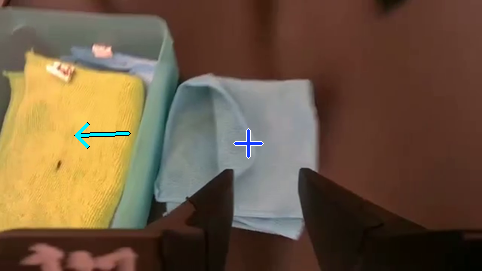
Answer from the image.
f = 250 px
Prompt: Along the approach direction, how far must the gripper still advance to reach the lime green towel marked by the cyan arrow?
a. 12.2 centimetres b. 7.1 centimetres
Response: a. 12.2 centimetres

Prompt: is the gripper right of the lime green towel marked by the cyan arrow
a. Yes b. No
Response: a. Yes

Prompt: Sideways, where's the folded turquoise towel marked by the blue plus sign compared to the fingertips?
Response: Left 0.4 centimetres.

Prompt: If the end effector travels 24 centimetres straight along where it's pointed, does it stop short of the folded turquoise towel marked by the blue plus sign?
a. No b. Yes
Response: a. No

